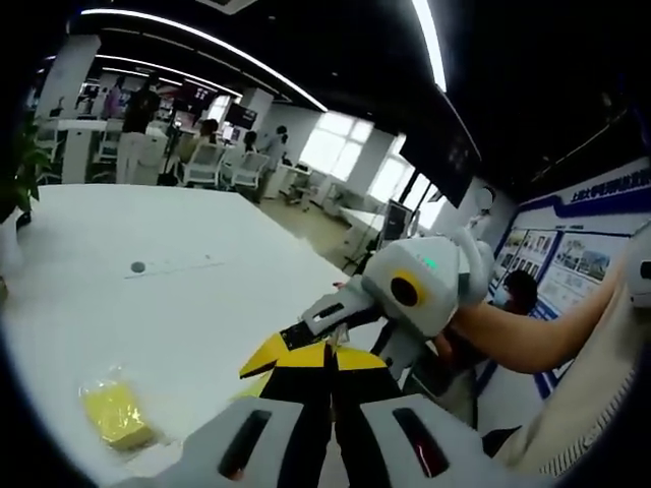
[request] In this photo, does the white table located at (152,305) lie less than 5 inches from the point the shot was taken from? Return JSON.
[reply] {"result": false}
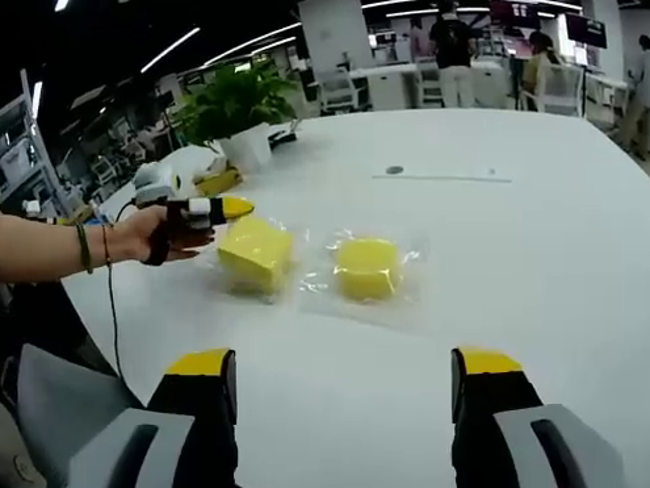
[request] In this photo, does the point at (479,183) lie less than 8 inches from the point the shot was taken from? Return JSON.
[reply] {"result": false}
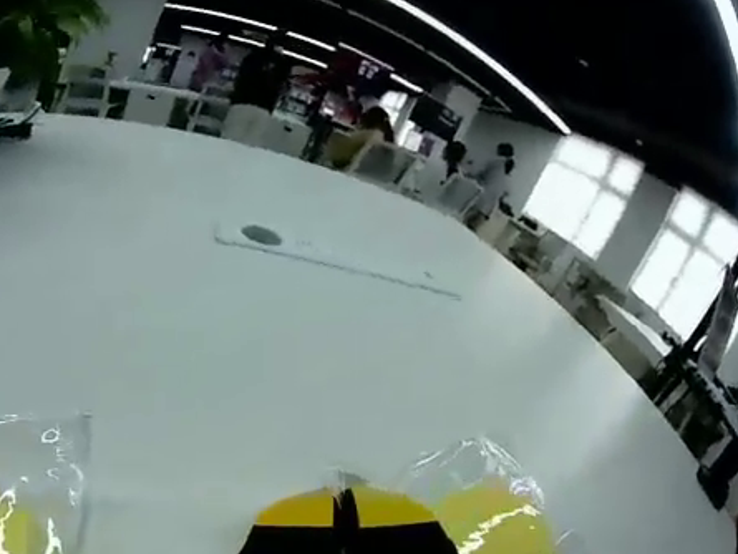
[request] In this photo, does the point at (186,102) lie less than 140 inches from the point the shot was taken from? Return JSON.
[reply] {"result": true}
